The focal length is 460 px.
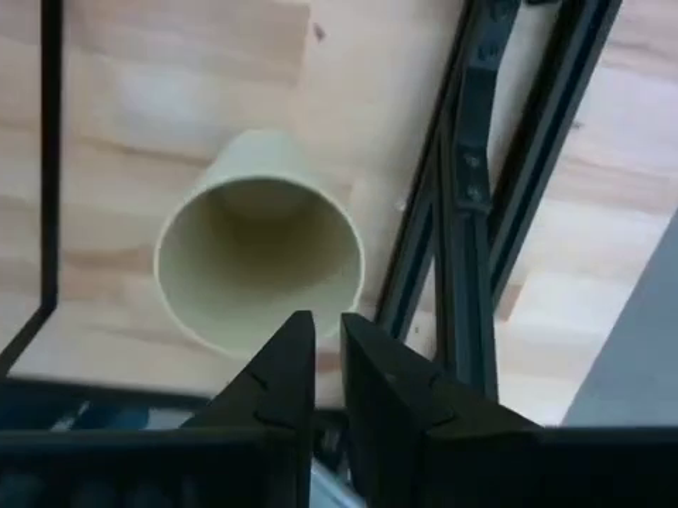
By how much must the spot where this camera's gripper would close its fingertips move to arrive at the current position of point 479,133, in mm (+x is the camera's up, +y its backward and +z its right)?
(85, -151, 77)

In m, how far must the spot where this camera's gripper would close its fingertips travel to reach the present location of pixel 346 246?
0.085

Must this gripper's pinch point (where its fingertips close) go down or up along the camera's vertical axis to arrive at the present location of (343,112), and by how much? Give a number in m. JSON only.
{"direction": "up", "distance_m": 0.107}

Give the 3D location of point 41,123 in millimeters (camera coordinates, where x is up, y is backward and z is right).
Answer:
(77, -251, -174)

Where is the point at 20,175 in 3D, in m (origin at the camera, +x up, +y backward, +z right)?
(0.048, -0.260, -0.194)

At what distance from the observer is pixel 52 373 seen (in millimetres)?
320

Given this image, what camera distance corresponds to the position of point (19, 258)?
0.924ft

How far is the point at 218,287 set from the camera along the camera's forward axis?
200mm

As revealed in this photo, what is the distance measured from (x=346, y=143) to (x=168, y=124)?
0.111 meters

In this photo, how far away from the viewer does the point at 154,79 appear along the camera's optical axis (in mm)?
255

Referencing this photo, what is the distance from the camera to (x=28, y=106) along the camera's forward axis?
24.6 cm

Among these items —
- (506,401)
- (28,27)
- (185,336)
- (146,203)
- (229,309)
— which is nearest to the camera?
(229,309)

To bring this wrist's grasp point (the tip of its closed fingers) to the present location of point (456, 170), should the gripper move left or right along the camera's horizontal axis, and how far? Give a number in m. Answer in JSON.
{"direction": "right", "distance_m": 0.063}

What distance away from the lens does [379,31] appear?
27.2 cm

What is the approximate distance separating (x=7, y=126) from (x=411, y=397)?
0.287 metres

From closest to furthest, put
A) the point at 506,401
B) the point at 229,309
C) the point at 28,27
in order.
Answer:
the point at 229,309 → the point at 28,27 → the point at 506,401

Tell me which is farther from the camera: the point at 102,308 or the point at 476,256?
the point at 102,308

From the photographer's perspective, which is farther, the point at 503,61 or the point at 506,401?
the point at 506,401

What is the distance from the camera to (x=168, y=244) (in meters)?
0.166

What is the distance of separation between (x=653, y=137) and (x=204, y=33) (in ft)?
0.982

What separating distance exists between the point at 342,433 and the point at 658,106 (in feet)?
0.992

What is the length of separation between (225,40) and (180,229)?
0.449 feet

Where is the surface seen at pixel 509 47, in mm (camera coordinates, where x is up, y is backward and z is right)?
(124, -283, 101)

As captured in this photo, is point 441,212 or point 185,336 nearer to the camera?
point 441,212

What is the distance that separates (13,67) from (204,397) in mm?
258

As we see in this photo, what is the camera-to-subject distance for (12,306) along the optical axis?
293 mm

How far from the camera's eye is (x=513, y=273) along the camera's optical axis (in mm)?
347
